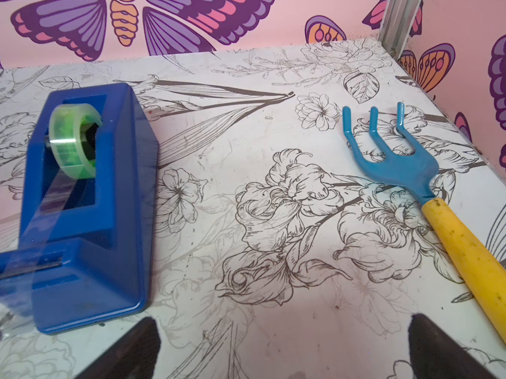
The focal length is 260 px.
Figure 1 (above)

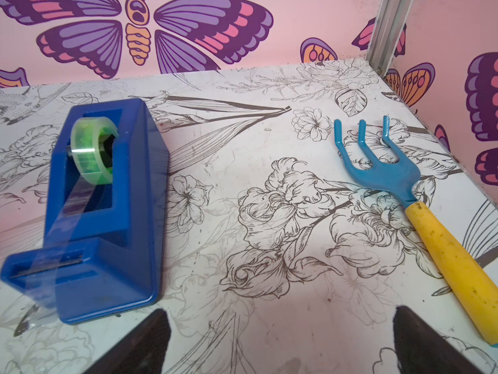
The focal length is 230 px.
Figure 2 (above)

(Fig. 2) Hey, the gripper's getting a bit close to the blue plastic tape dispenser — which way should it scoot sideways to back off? right
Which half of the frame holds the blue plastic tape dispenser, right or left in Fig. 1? left
